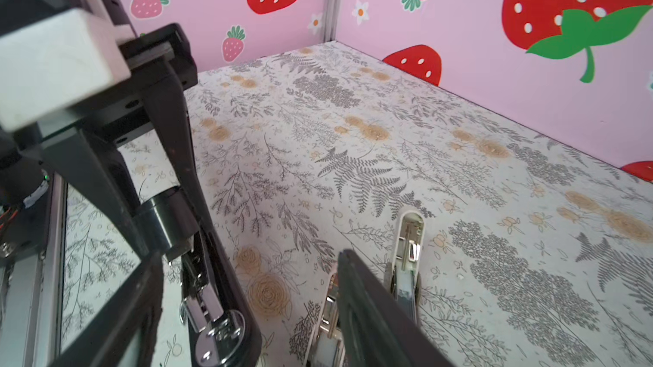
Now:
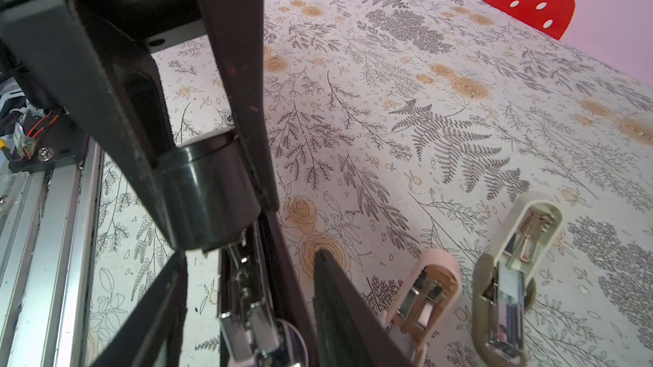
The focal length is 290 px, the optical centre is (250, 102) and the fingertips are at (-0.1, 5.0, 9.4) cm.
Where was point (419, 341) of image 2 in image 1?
[339, 340]
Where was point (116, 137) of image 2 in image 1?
[109, 203]
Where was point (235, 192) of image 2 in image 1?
[182, 217]
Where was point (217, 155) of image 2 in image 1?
[170, 198]
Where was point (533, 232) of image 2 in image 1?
[413, 237]
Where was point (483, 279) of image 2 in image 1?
[388, 282]
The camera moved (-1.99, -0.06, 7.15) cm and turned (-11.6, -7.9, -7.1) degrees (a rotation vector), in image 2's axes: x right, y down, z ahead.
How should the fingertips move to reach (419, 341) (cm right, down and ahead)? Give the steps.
In image 1: (339, 340)
Lens distortion: small
With the camera's turn undone = (339, 340) rotated by (11.6, 7.9, 7.1) degrees = (345, 272)
Disparity in x = 345 - 419 = -74 px
Pixels from centre = 345 - 250 = 95 px
Depth = (focal length * move right - pixels from centre * move ahead) / disparity = (290 * (-1.99) - 95 * 7.15) / (-74) = (-577.1 - 679.25) / (-74) = -1256.35 / (-74) = 17.0 cm
Right of the camera ~ 9.9 cm
Down from the camera ~ 13.2 cm
Offset = (right, down, depth) - fingertips = (9.9, 13.2, 17.0) - (-0.1, 5.0, 9.4) = (10.0, 8.2, 7.6) cm
Between the fingers? no
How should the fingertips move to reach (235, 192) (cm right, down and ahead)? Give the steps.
In image 1: (182, 217)
Lens distortion: small, but non-square pixels can throw off triangulation
Estimated depth ~ 7.9 cm
Right of the camera = (x - centre x) * depth / focal length = (235 - 250) * 7.9 / 290 = -0.4 cm
Down from the camera = (y - centre y) * depth / focal length = (192 - 102) * 7.9 / 290 = 2.5 cm
Offset = (right, down, depth) - fingertips = (-0.4, 2.5, 7.9) - (-0.1, 5.0, 9.4) = (-0.3, -2.5, -1.5) cm
Between the fingers? no
